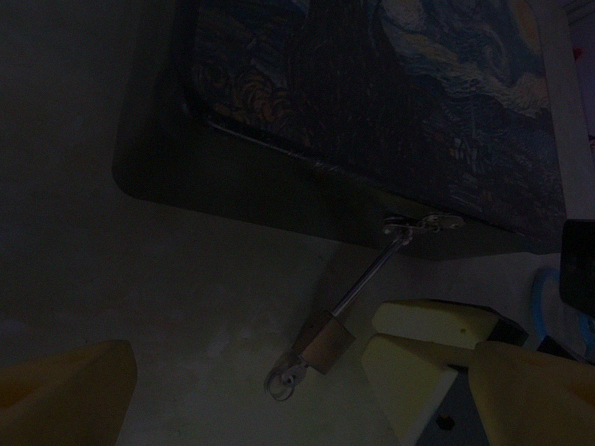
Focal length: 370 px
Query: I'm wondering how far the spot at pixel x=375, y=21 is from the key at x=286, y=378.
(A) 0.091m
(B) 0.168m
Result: B
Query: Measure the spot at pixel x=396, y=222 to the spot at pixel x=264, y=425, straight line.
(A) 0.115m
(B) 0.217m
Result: A
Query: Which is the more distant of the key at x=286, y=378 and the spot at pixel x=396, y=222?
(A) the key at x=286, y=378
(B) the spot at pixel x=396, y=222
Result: A
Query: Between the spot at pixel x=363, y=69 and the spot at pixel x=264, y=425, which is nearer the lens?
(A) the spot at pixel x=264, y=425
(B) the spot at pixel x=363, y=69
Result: B
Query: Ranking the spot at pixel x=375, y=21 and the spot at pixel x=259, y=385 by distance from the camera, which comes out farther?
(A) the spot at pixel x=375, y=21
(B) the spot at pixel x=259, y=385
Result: B
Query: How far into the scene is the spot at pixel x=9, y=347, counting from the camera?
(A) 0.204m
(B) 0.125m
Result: B
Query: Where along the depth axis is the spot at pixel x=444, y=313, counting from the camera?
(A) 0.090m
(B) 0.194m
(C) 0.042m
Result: B
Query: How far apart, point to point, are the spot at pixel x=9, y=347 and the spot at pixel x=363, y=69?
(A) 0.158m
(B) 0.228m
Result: A
